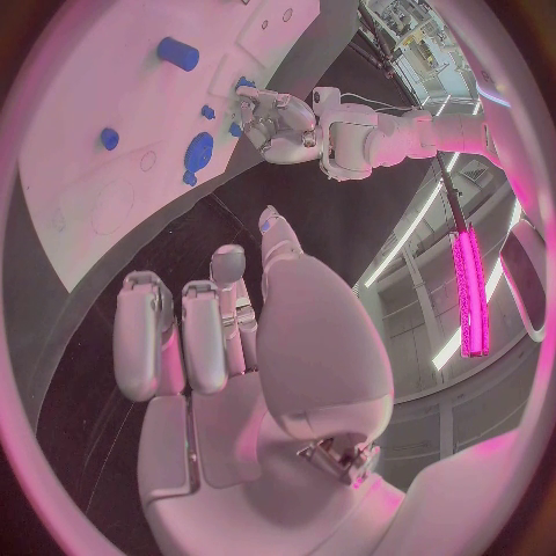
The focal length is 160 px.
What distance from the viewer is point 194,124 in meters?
0.167

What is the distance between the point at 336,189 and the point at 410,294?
7.404ft

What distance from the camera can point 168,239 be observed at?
2.072 ft

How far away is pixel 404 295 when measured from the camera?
2104 mm

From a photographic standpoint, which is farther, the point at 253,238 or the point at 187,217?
the point at 253,238

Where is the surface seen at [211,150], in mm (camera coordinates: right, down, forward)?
(-109, -182, 230)

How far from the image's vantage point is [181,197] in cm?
27.1

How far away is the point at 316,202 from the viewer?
40.53 inches

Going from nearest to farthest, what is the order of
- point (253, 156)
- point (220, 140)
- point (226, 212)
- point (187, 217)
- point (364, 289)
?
point (220, 140) < point (253, 156) < point (187, 217) < point (226, 212) < point (364, 289)

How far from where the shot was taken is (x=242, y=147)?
1.248 feet

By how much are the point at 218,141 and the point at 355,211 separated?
110.0cm

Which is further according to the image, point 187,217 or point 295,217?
point 295,217

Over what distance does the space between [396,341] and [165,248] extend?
3162mm

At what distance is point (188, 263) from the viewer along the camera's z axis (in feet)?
2.329

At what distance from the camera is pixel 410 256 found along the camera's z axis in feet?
6.239

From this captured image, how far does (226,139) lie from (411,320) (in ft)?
9.980

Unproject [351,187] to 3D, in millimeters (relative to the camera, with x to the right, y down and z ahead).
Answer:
(574, -529, 982)

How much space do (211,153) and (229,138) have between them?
86 mm

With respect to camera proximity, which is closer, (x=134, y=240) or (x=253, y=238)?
(x=134, y=240)

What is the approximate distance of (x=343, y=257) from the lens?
1205mm

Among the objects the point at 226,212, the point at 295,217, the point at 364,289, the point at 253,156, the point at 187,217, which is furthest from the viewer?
the point at 364,289

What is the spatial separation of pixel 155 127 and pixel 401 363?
3088 mm

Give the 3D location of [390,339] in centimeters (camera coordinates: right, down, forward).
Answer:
(207.8, 87.8, 220.3)
